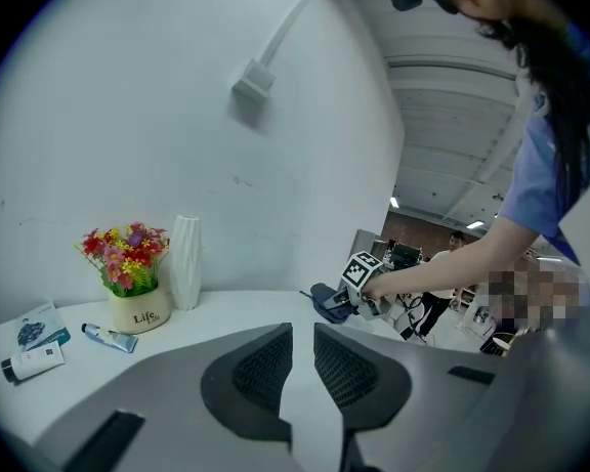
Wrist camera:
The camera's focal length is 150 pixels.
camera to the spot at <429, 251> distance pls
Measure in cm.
346.4 cm
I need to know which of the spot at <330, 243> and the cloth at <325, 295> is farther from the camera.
The spot at <330, 243>
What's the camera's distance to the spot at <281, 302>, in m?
0.443 m
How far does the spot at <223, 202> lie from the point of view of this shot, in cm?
38.2 cm
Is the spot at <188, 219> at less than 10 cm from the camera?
Nope
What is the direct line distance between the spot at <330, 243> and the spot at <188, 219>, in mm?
720 mm
